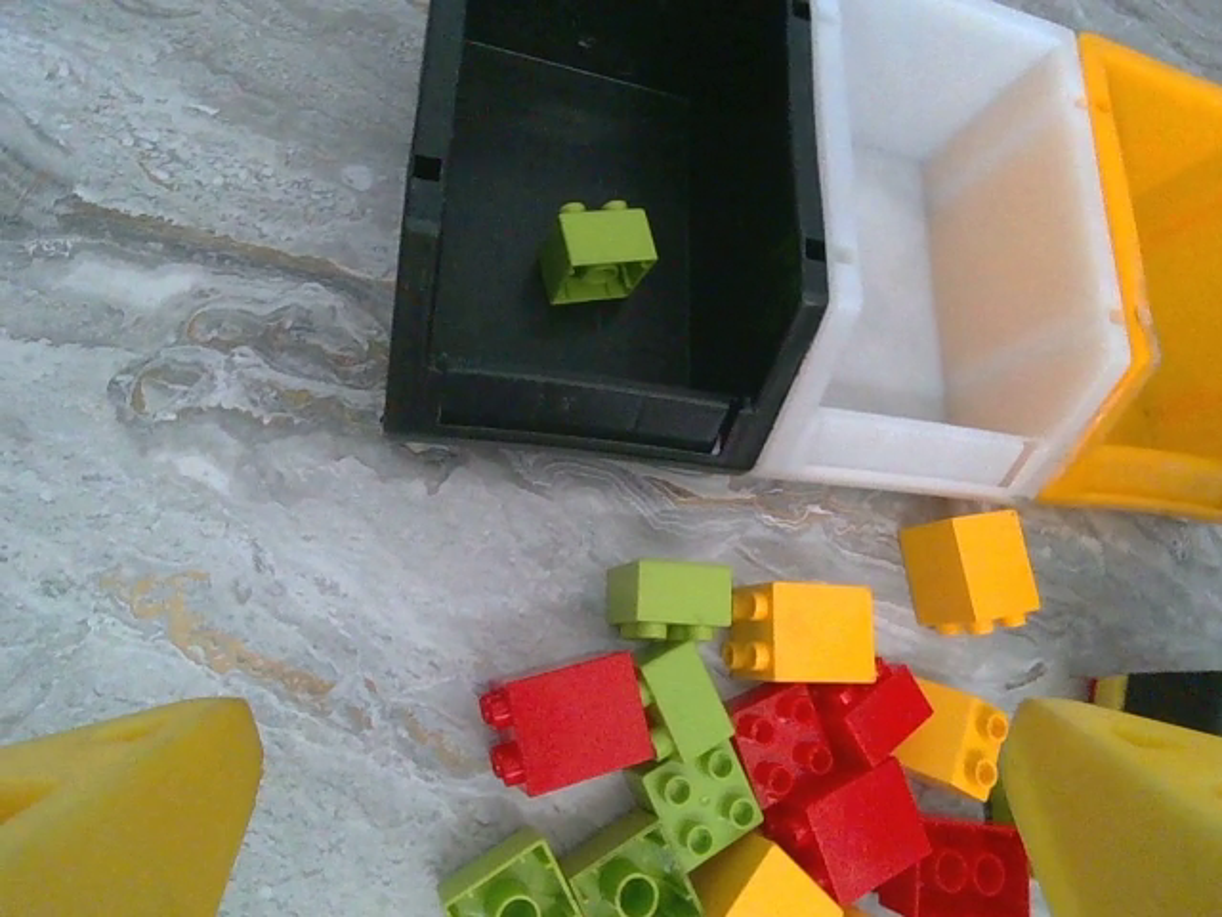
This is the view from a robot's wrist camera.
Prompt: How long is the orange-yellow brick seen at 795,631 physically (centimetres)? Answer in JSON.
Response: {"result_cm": 4.8}

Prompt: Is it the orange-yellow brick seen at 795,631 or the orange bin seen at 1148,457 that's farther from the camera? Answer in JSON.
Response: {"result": "orange bin"}

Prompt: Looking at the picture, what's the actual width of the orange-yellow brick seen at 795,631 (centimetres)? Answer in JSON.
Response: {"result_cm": 3.1}

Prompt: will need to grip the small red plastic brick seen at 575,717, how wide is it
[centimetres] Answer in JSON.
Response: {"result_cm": 3.1}

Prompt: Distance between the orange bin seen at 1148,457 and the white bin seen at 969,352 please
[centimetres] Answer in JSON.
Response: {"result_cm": 7.9}

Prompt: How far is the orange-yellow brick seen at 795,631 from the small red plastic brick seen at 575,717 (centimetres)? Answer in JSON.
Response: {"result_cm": 7.7}

